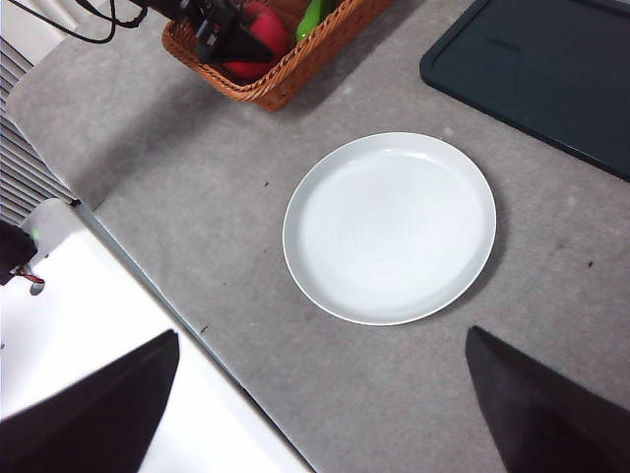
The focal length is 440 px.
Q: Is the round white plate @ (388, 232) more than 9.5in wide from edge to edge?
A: no
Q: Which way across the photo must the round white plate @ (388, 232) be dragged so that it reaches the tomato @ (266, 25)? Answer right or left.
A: left
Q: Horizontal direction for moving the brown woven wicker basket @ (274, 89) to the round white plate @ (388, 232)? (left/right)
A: right
